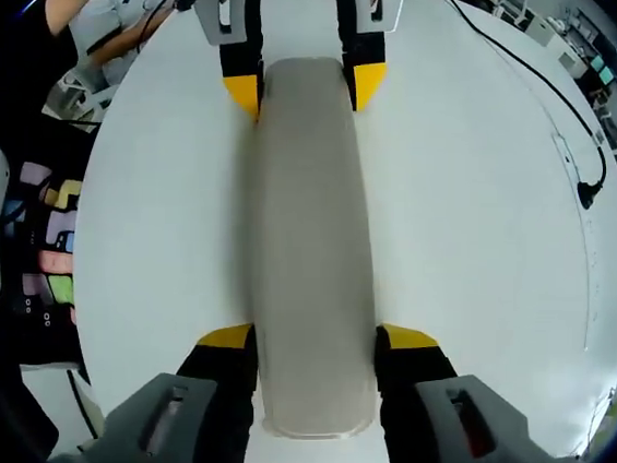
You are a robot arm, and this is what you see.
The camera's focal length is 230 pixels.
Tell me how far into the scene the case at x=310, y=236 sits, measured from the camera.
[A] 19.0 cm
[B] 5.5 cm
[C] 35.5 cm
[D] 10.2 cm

[D]

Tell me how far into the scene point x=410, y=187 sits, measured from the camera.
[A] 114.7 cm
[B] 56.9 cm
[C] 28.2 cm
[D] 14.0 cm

[D]

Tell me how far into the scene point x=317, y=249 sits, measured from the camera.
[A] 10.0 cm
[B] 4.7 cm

[A]

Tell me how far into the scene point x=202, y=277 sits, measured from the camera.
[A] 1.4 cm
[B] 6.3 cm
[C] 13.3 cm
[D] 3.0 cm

[C]

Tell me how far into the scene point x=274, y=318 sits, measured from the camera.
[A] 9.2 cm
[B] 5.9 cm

[A]

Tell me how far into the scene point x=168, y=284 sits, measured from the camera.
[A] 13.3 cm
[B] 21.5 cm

[A]

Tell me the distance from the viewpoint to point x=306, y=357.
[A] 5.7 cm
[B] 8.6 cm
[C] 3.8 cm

[B]

